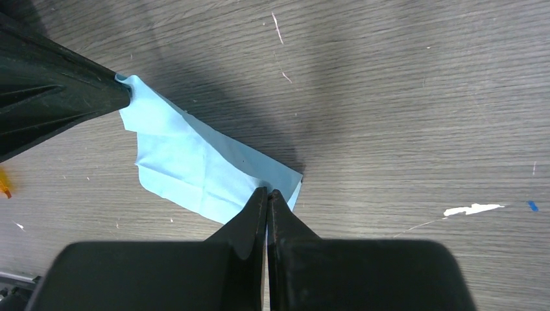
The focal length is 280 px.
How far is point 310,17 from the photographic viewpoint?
0.14 metres

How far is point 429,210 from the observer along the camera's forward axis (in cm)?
16.9

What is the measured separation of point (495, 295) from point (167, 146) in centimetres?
24.6

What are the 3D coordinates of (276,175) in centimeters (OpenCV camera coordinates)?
(0.3, 1.1, 17.7)

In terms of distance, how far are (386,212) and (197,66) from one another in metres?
0.15

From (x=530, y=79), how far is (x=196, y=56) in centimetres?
17.2

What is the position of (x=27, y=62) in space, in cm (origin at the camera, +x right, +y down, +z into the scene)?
(-10.2, -4.0, 11.6)

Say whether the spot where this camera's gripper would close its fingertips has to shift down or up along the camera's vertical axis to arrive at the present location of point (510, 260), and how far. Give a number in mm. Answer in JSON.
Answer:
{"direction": "down", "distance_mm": 43}

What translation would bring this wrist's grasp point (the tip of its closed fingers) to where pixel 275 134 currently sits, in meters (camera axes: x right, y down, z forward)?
(0.006, -0.034, 0.030)

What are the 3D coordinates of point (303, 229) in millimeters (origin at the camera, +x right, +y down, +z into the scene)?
(10, 22, 89)

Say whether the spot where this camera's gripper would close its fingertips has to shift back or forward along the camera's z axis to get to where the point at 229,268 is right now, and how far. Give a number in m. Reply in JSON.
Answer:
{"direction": "back", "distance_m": 0.108}

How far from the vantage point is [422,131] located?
15.0 cm

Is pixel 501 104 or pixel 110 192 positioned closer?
pixel 501 104

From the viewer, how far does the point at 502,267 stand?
170 mm

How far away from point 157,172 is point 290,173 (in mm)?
116

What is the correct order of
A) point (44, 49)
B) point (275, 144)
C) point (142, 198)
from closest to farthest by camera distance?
point (44, 49)
point (275, 144)
point (142, 198)

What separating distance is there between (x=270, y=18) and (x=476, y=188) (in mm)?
146

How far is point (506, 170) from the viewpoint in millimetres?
145

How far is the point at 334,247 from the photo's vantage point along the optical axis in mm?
33

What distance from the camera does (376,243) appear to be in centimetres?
3.3

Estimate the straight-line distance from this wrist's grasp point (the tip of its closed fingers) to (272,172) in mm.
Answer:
30

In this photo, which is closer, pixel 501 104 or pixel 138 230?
pixel 501 104

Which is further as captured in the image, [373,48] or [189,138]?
[189,138]

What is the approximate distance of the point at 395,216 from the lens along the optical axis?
7.02 inches

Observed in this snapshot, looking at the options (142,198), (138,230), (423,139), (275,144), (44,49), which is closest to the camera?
(44,49)

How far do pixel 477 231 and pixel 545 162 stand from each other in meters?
0.05

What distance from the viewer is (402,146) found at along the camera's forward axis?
0.16m
